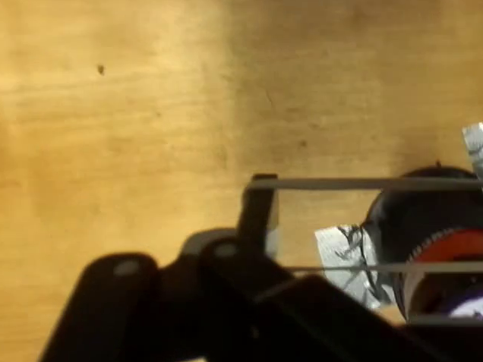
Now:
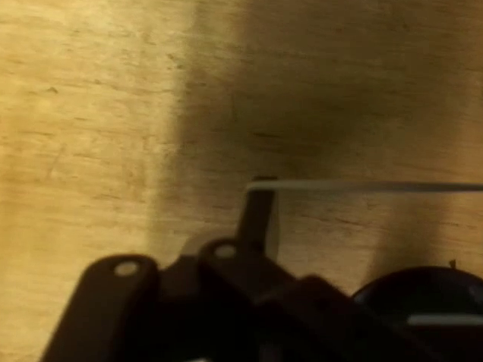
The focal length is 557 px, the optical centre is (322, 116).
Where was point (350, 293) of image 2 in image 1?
[375, 198]
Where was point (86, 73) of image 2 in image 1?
[175, 99]
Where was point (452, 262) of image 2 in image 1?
[437, 162]
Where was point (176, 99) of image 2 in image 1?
[232, 101]
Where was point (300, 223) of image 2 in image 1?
[330, 161]
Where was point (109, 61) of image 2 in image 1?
[187, 88]
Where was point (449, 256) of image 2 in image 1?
[435, 158]
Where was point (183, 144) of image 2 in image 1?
[244, 128]
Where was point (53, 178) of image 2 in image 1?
[172, 168]
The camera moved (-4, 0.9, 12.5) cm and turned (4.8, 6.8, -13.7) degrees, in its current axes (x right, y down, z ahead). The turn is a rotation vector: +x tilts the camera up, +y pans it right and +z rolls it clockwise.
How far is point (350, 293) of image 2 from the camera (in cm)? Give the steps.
Match in image 1: (375, 198)
Lens distortion: small
With the camera's turn undone = (375, 198) rotated by (-4.8, -6.8, 13.7) degrees = (283, 248)
Parallax in x = 283 - 350 = -67 px
Pixels from centre = 283 - 322 = -39 px
Depth = (focal length × move right - pixels from centre × move ahead) / parallax = (557 × (-4) - (-39) × 12.5) / (-67) = (-2228 - (-487.5)) / (-67) = -1740.5 / (-67) = 26.0 cm
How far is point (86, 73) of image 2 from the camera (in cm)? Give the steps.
Match in image 1: (175, 99)
Lens distortion: small
With the camera's turn undone = (175, 99) rotated by (-4.8, -6.8, 13.7) degrees = (106, 102)
Parallax in y = 102 - 73 = 29 px
Pixels from centre = 102 - 116 = -14 px
Depth = (focal length × move down - pixels from centre × move ahead) / parallax = (557 × 0.9 - (-14) × 12.5) / 29 = (501.3 - (-175)) / 29 = 676.3 / 29 = 23.3 cm
